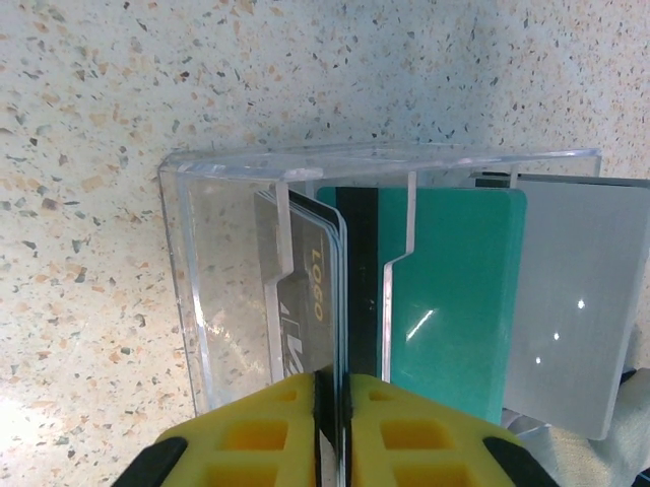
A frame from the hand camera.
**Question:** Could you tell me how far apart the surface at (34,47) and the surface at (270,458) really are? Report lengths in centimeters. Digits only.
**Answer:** 10.7

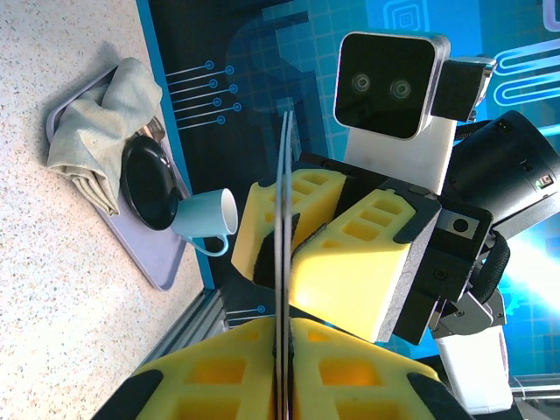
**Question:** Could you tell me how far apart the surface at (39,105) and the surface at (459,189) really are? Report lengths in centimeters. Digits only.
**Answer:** 41.7

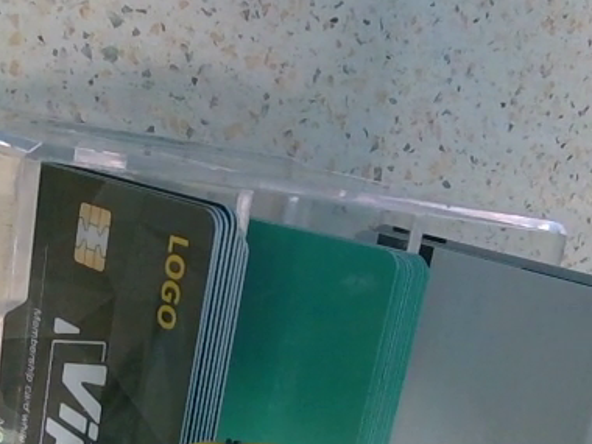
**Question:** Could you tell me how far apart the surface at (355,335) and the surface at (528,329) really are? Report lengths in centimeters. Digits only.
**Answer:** 3.1

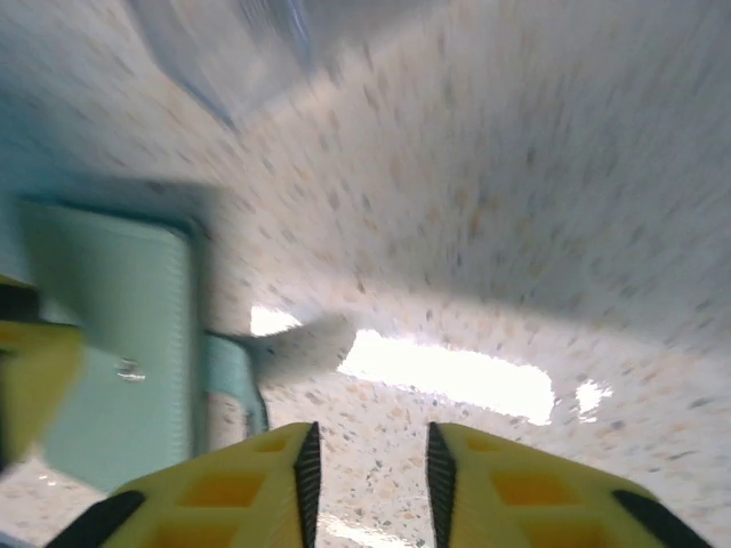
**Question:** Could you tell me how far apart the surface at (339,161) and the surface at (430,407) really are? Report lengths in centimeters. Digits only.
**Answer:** 8.1

